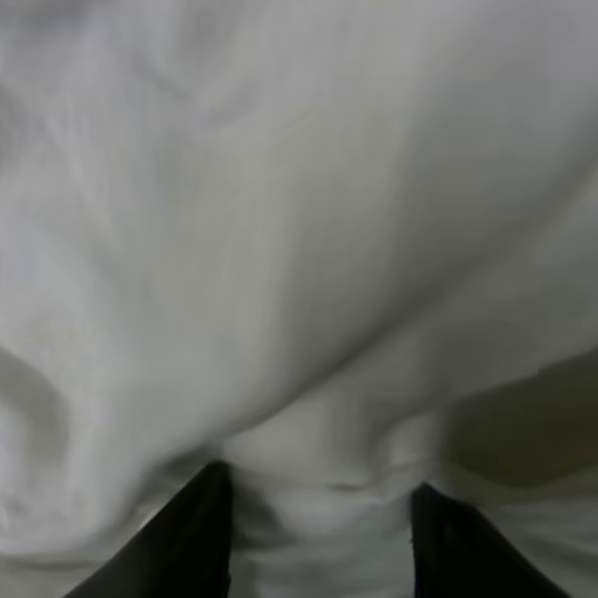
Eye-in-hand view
1. Before grasping the white cloth at x=231, y=230, does the gripper need to go left? Answer yes or no.
Yes.
2. Range to the white cloth at x=231, y=230 in m? Digits only.
0.090
3. Do the fingers need to come up or go down in the wrist cam's view to aim at the white cloth at x=231, y=230?
up
